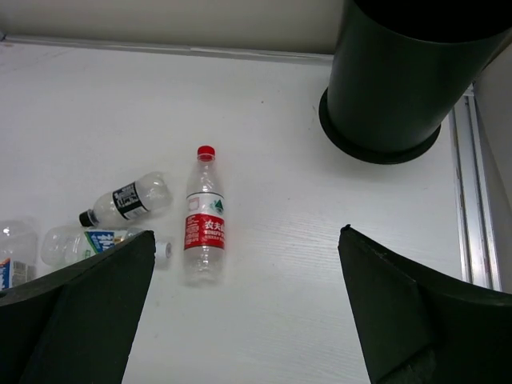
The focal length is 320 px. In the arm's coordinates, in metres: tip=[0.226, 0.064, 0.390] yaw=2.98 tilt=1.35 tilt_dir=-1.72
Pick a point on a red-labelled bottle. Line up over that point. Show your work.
Red-labelled bottle: pixel (204, 217)
Spot straight below the gripper: (272, 318)
Offset right in the picture ~ -0.098 m
Offset up in the picture ~ 0.142 m
Picture right, in the arm's axes = (cos(yaw), sin(yaw)) = (cos(2.98), sin(2.98)) = (-0.987, 0.161)
Picture up, in the arm's axes = (-sin(yaw), cos(yaw)) = (-0.161, -0.987)
Move = offset right * picture right + offset up * picture up = -0.098 * (-0.987, 0.161) + 0.142 * (-0.161, -0.987) = (0.074, -0.156) m
Target = tip + move = (0.226, 0.064) + (0.074, -0.156) = (0.300, -0.092) m
Length of the move = sqrt(0.074**2 + (-0.156)**2) = 0.173 m
Lined up already (within 0.02 m)? 0.173 >= 0.02, so no
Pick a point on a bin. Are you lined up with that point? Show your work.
Bin: pixel (400, 80)
Spot straight below the gripper: (272, 318)
Offset right in the picture ~ 0.183 m
Offset up in the picture ~ 0.265 m
Picture right, in the arm's axes = (cos(yaw), sin(yaw)) = (cos(2.98), sin(2.98)) = (-0.987, 0.161)
Picture up, in the arm's axes = (-sin(yaw), cos(yaw)) = (-0.161, -0.987)
Move = offset right * picture right + offset up * picture up = 0.183 * (-0.987, 0.161) + 0.265 * (-0.161, -0.987) = (-0.223, -0.232) m
Target = tip + move = (0.226, 0.064) + (-0.223, -0.232) = (0.003, -0.168) m
Length of the move = sqrt((-0.223)**2 + (-0.232)**2) = 0.322 m
Lined up (within 0.02 m)? 0.322 >= 0.02, so no
